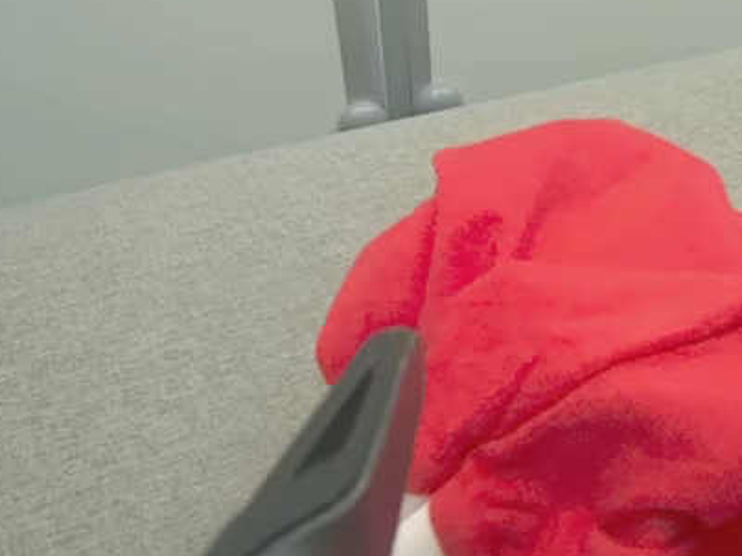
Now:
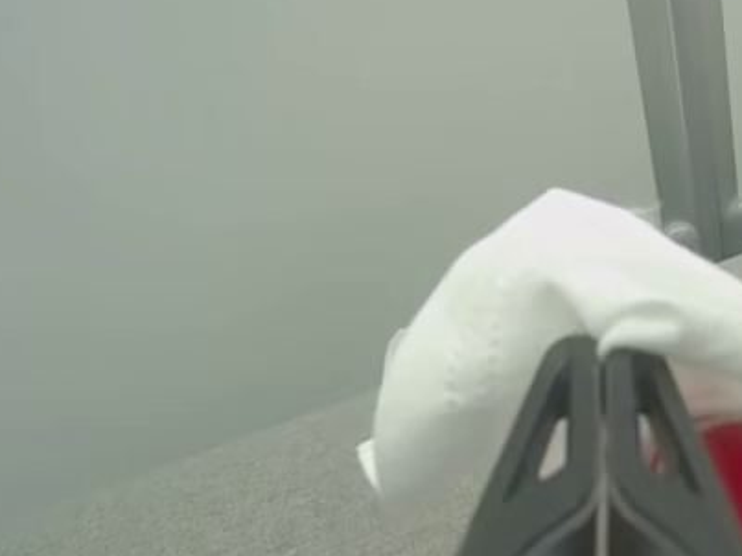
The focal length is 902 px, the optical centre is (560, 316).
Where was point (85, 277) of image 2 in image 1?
out of view
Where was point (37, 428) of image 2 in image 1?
out of view
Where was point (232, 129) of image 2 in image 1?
out of view
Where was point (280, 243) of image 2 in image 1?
out of view
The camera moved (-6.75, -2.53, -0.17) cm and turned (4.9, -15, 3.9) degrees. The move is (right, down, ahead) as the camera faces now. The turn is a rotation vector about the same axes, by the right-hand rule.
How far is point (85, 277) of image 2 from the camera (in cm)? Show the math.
In image 1: out of view, so can't triangulate
Depth ≈ 59.0 cm
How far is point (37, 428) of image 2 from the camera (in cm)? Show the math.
In image 1: out of view, so can't triangulate
Depth ≈ 62.4 cm
